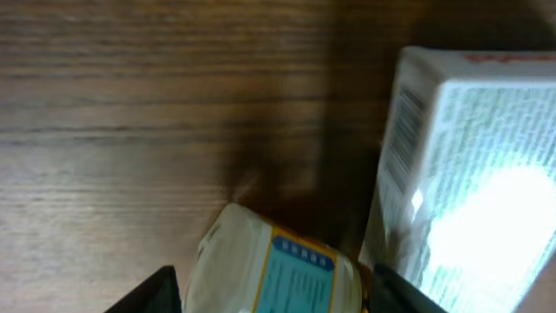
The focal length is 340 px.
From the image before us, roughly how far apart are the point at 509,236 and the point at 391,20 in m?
0.064

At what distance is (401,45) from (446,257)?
5.8cm

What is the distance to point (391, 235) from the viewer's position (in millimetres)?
91

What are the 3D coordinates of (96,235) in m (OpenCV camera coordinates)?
(-0.062, 0.027, 0.116)

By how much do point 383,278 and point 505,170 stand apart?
0.038 meters

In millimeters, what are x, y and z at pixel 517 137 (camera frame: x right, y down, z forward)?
(53, -4, 75)

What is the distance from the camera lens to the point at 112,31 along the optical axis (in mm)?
84

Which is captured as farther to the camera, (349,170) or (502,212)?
(349,170)

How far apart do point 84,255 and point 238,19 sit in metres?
0.097

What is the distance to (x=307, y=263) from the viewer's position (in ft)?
0.315

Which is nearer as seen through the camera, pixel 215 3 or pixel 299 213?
pixel 215 3

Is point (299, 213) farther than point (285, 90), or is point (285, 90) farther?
point (299, 213)

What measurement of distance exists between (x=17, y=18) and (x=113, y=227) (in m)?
0.066

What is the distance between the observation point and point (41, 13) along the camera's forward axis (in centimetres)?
8.1

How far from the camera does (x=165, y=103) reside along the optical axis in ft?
0.311

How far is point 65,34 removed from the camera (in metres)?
0.084

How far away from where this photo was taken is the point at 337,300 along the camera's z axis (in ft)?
0.311

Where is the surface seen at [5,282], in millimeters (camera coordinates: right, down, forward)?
(-100, 46, 123)

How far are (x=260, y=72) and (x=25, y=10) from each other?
0.057 meters

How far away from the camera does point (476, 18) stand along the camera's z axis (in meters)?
0.091

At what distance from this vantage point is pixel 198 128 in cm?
9.9
